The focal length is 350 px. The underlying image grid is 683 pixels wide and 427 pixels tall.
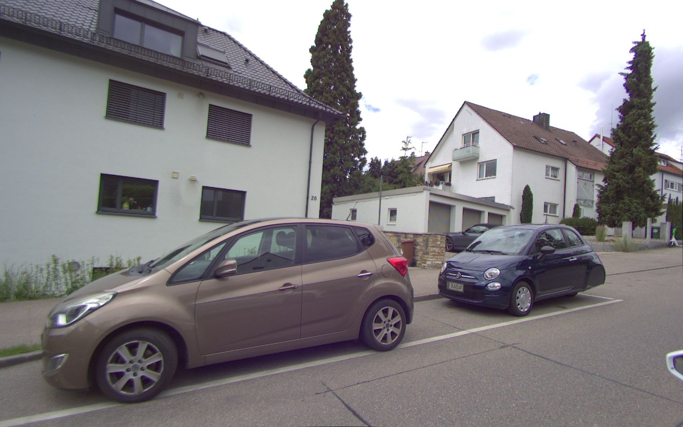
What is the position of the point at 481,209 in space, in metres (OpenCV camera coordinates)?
(7.93, -0.36, 20.17)

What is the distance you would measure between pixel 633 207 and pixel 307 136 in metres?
20.4

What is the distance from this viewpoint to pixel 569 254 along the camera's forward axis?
6.63 metres

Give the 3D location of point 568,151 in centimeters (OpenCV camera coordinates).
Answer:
(1863, -519, 2907)

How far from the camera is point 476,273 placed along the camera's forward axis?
5988mm

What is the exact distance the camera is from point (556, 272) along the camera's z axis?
642 centimetres

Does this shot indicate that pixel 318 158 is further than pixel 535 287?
Yes

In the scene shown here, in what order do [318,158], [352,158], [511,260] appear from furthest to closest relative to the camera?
[352,158], [318,158], [511,260]

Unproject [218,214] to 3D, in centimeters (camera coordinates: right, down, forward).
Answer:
(-448, -7, 1254)

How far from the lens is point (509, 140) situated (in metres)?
25.4

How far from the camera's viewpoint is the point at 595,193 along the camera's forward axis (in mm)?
23597

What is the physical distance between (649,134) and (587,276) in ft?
69.2

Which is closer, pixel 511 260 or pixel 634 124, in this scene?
pixel 511 260

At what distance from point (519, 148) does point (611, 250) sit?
1115 cm

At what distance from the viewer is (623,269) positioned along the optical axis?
36.9 feet

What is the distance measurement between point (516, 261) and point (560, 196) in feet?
86.1

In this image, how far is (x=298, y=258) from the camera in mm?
3880

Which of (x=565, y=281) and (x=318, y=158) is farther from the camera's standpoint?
(x=318, y=158)

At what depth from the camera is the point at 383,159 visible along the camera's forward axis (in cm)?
4506

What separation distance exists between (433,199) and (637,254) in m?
8.64

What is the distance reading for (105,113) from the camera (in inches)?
421

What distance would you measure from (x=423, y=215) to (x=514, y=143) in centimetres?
1369

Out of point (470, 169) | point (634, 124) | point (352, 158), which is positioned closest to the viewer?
point (634, 124)
